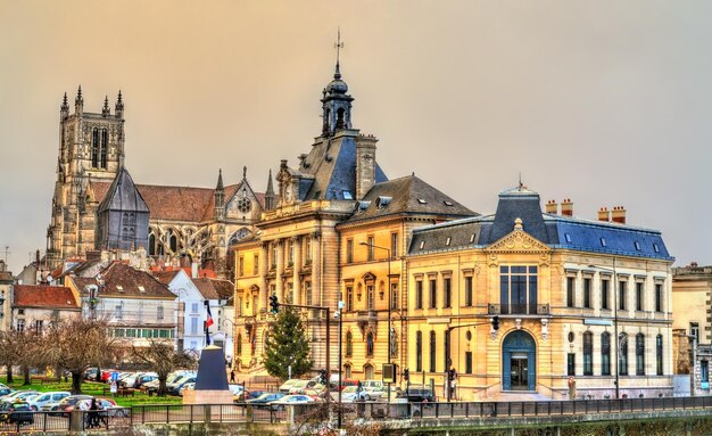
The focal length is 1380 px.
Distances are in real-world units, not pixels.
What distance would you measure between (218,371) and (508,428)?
13941mm

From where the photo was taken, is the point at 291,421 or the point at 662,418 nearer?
the point at 291,421

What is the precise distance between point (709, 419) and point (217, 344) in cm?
2734

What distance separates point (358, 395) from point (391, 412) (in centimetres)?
1374

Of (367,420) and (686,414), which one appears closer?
(367,420)

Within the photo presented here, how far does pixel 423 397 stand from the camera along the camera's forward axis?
77.7m

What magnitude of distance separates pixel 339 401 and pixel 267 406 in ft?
10.2

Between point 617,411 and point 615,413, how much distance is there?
1.12 ft

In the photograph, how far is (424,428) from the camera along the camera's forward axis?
61.7 metres

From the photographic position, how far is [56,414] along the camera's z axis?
53.7 metres

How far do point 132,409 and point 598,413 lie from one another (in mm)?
25267

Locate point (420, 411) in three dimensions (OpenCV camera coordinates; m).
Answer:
(2.90, 8.73, 62.25)

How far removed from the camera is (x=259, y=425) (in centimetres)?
5841

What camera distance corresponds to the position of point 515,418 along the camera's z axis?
64.7m

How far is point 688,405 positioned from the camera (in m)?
74.4

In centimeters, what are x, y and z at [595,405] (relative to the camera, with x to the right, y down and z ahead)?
(1199, 940, 6906)

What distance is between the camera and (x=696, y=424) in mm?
75000

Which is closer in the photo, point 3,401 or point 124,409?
point 124,409

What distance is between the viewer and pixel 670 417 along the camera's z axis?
72.6 metres

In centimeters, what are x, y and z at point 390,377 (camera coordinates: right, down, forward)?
(172, 792, 6856)

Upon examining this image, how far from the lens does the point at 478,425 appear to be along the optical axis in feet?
208
